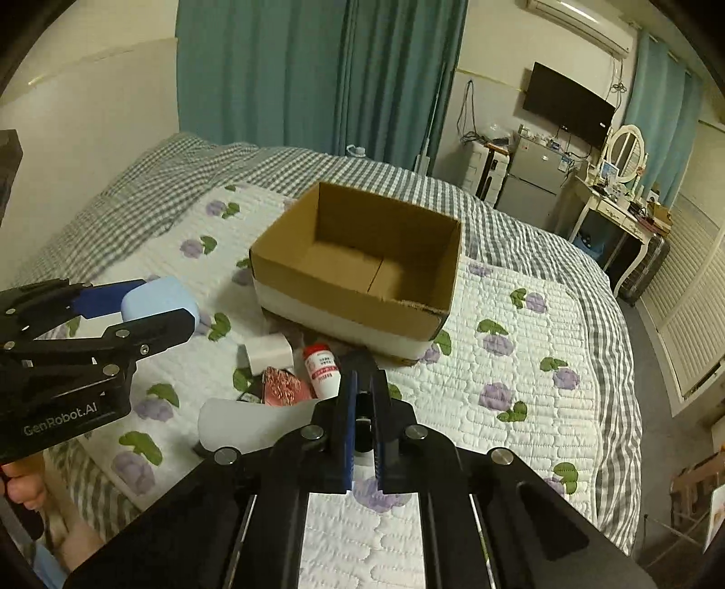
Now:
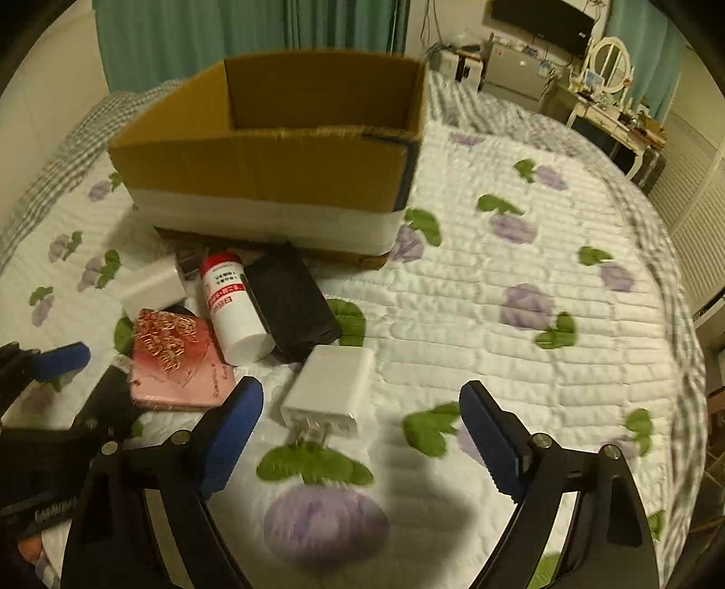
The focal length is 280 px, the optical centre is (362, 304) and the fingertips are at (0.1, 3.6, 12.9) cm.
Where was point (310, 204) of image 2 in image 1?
[385, 331]
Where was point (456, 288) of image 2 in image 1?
[455, 382]
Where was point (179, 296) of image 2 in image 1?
[290, 364]
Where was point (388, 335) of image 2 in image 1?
[413, 406]
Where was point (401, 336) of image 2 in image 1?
[421, 407]
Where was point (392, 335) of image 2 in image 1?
[415, 406]
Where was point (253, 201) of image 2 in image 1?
[346, 320]
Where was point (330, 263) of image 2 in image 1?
[383, 359]
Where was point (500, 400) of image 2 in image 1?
[471, 446]
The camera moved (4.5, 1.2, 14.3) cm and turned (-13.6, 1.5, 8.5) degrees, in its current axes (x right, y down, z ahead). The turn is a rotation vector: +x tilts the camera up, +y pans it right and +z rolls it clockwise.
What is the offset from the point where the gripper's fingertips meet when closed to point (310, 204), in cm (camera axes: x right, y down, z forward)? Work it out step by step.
In image 1: (385, 331)
Lens distortion: small
Without the rotation = (385, 331) rotated by (13.6, -1.5, -8.5) degrees = (377, 261)
Parallax in x = 377 - 310 = 67 px
Pixels from centre = 377 - 362 = 15 px
Depth = (focal length × move right - pixels from centre × move ahead) / parallax = (280 × 4.5 - 15 × 14.3) / 67 = (1260 - 214.5) / 67 = 1045.5 / 67 = 15.6 cm
Right of the camera ≈ -3.1 cm
Down from the camera ≈ -5.9 cm
From the fingertips = (right, down, depth) - fingertips = (-3.1, -5.9, 15.6) - (0.1, 3.6, 12.9) = (-3.2, -9.5, 2.7) cm
Between the fingers? no
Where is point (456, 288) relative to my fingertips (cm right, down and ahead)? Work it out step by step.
In image 1: (455, 382)
Lens distortion: too large to triangulate
Depth by eye ≈ 19.9 cm
Right of the camera ≈ 6.9 cm
Down from the camera ≈ -1.2 cm
From the fingertips = (right, down, depth) - fingertips = (6.9, -1.2, 19.9) - (0.1, 3.6, 12.9) = (6.8, -4.8, 7.0) cm
Between the fingers? no
